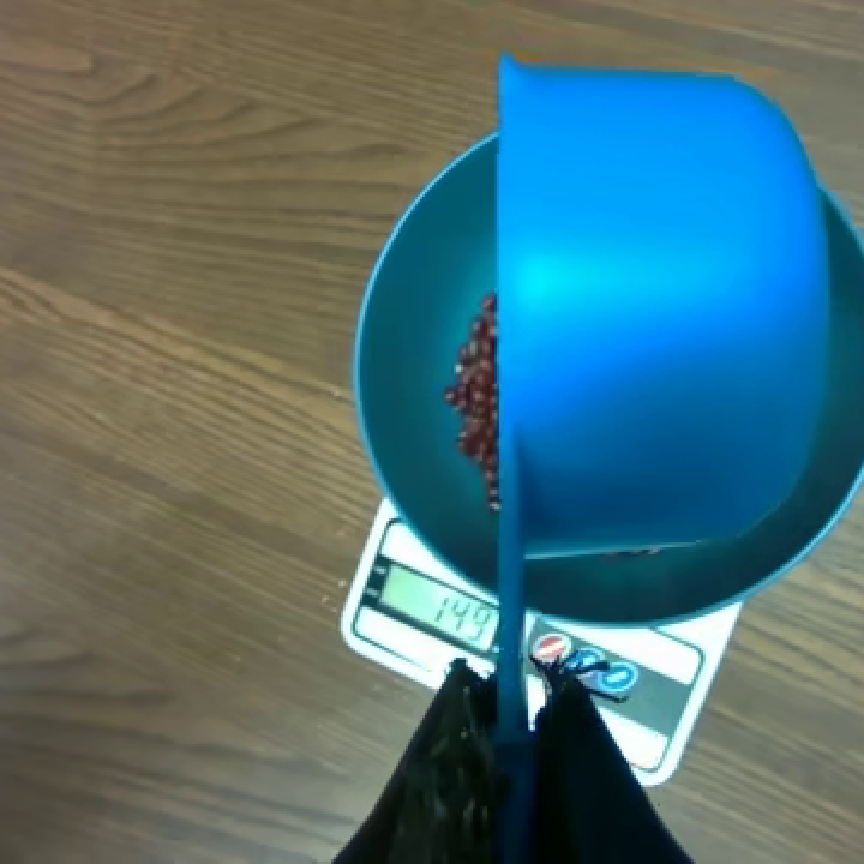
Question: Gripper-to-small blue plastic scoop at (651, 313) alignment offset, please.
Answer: 0.014 metres right and 0.045 metres up

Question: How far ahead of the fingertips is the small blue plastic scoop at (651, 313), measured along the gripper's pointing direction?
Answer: around 0.020 metres

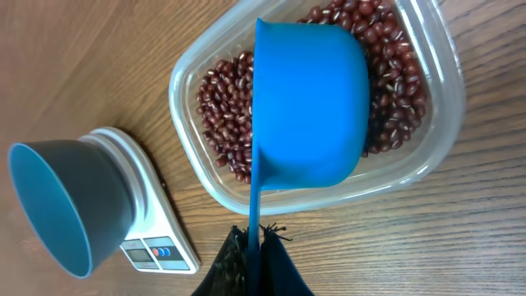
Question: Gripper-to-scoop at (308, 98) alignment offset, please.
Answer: 0.018 metres right and 0.046 metres up

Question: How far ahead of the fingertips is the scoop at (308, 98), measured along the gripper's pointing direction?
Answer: around 0.026 metres

